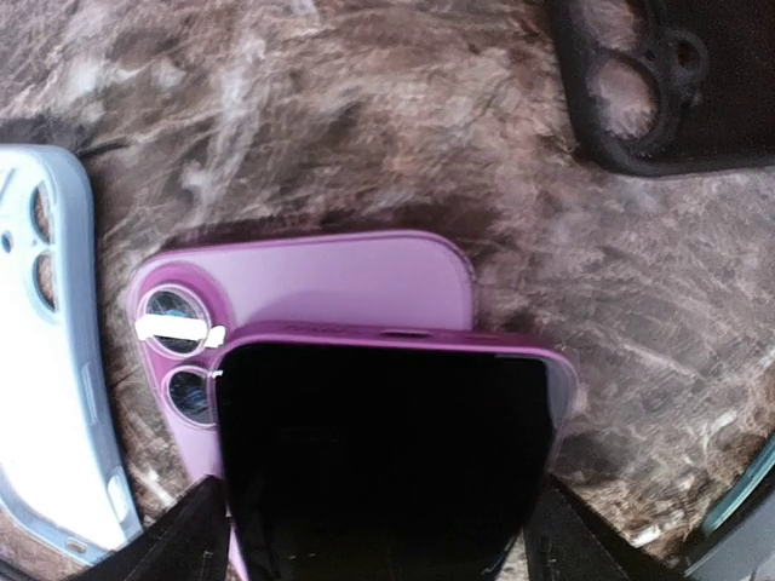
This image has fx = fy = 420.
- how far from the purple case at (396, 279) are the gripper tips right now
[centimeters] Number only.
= 5.8
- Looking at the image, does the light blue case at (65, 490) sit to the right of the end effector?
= No
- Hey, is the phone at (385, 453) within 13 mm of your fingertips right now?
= No
